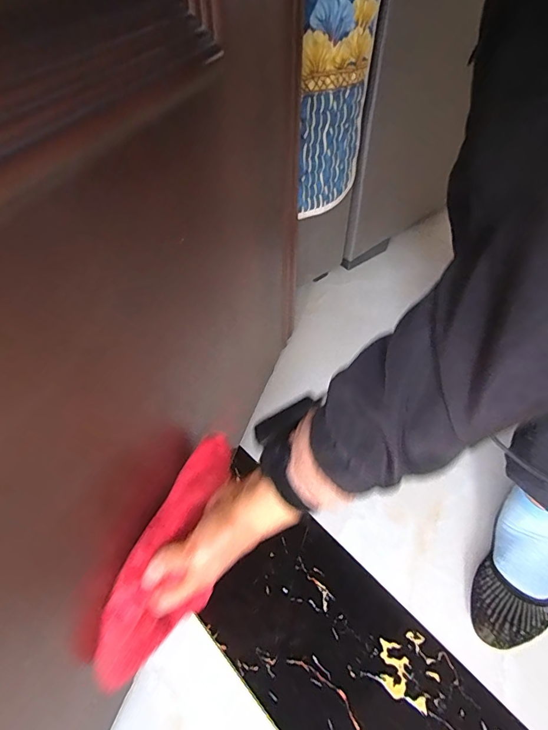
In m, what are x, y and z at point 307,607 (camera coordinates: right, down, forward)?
(0.042, 0.307, 0.519)

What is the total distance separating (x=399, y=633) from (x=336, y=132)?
721 mm

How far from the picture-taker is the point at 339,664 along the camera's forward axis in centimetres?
47.6

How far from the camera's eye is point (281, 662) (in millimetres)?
479

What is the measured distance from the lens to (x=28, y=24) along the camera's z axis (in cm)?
19.0

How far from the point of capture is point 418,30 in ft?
2.15

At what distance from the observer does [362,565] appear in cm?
55.4

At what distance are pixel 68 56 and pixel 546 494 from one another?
0.57 metres

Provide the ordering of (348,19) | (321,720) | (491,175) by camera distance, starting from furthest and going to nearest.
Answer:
(348,19) > (491,175) > (321,720)

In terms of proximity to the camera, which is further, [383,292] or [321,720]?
[383,292]

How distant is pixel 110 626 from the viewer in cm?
34.7

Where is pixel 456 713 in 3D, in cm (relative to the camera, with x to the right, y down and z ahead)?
(20.1, 38.2, 45.0)

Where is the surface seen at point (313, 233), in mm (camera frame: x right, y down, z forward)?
(80, -268, 834)

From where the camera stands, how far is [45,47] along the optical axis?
202mm

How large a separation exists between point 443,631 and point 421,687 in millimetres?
68

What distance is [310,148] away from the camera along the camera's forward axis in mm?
640

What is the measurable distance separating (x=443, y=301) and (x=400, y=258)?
0.90 metres

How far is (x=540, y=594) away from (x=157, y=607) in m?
0.45

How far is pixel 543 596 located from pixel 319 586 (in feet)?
0.89

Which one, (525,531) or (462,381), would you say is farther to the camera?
(525,531)

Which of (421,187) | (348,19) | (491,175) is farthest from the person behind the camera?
(421,187)

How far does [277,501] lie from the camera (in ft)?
1.04

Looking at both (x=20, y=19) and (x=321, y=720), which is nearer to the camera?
(x=20, y=19)
